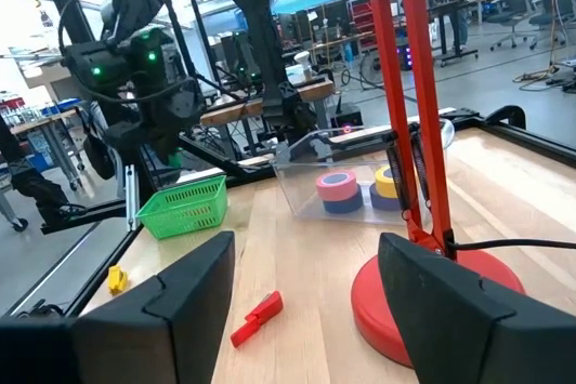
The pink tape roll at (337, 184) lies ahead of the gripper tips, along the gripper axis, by thirty-five centimetres.
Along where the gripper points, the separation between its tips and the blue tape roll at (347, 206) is thirty-six centimetres.
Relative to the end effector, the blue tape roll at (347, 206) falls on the right.
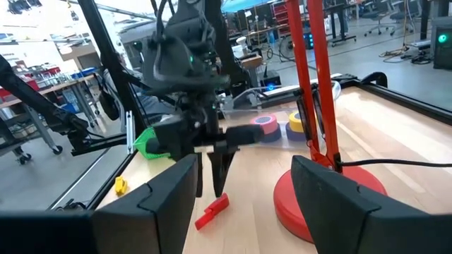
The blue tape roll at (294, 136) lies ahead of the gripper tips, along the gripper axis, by thirty-four centimetres.
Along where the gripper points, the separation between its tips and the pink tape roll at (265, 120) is thirty-seven centimetres.
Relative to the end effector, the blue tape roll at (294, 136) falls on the right.
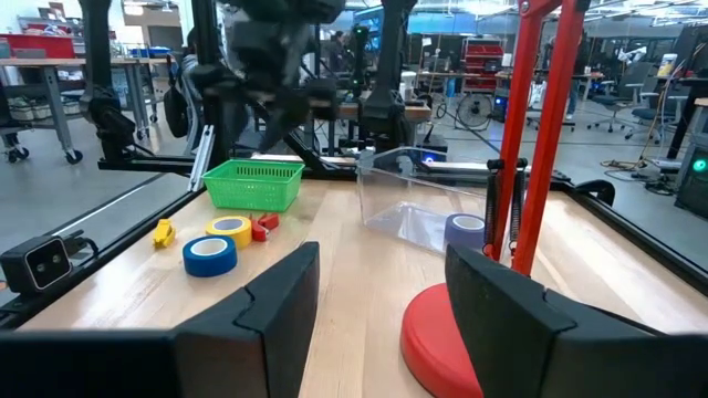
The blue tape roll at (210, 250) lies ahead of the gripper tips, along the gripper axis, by twenty-nine centimetres.
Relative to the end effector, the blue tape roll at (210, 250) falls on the left.
